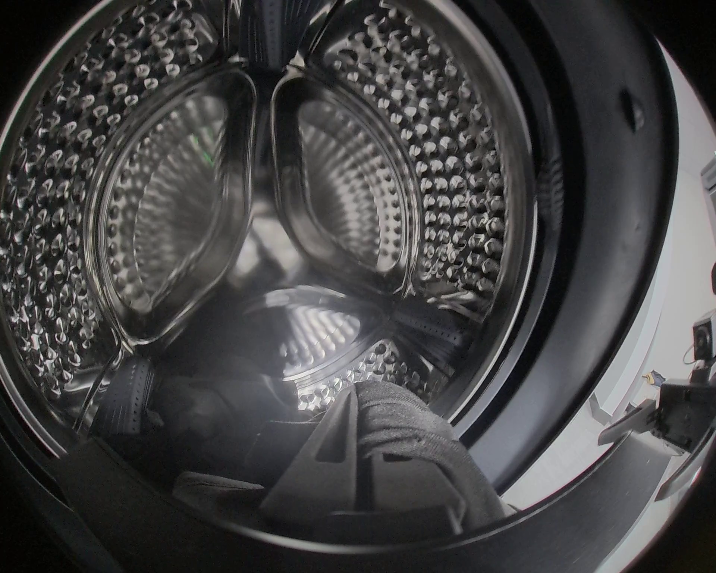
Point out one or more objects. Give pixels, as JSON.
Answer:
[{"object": "drum", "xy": [187, 186]}]

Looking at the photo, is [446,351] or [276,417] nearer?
[276,417]

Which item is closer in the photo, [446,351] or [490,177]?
[490,177]

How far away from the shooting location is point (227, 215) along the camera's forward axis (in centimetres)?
18.1

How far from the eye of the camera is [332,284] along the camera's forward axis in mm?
280

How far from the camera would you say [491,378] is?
0.417 ft

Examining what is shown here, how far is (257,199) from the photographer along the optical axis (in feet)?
0.632

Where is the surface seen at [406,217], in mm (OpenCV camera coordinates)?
(92, -128, 343)

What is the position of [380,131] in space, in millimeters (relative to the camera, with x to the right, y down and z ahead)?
(37, -239, 249)

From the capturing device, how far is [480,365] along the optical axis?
14.0 centimetres

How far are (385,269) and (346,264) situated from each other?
0.092 m

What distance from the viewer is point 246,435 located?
5.07 inches

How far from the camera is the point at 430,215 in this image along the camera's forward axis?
0.983ft

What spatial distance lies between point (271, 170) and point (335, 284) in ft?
0.569

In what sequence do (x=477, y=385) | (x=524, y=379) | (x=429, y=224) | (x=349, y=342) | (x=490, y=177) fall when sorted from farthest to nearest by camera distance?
(x=349, y=342), (x=429, y=224), (x=490, y=177), (x=477, y=385), (x=524, y=379)

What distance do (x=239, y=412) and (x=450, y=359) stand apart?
26.0 centimetres

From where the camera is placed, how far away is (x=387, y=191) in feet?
1.103

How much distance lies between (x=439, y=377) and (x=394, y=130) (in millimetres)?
367
